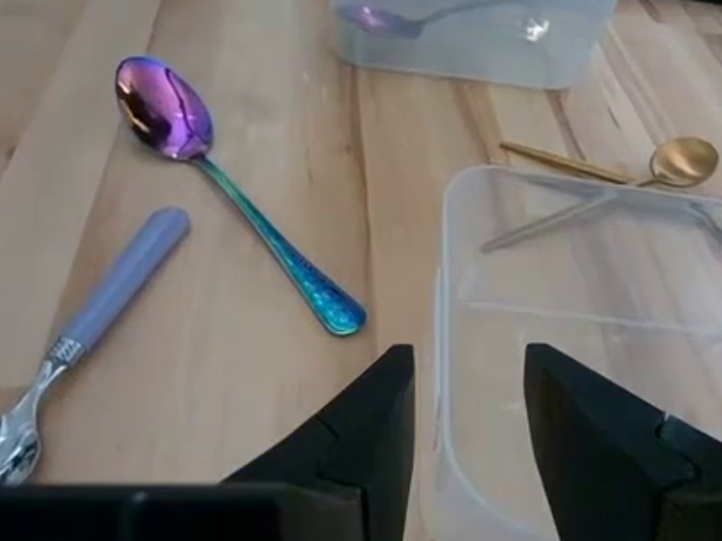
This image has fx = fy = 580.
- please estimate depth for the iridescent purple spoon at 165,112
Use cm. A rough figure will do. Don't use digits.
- thirty centimetres
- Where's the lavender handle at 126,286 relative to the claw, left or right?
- left
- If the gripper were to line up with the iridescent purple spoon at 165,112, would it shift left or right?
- left
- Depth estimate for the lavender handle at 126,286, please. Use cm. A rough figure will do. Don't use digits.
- twenty-five centimetres
